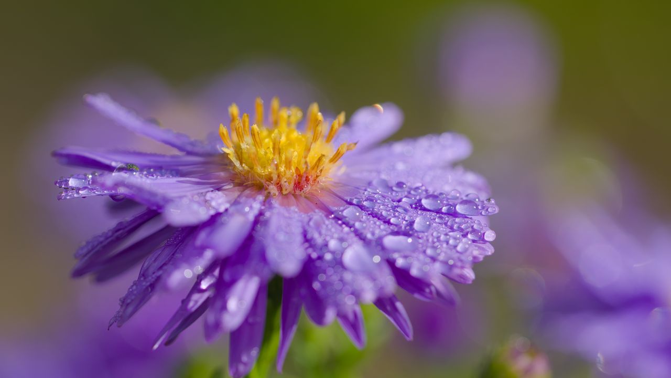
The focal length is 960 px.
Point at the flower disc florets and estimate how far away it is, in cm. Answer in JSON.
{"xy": [282, 147], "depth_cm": 7.9}
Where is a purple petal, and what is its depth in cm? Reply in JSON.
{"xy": [128, 157], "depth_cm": 7.3}
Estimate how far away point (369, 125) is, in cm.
8.8
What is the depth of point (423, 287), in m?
0.07
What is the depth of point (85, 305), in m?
0.10
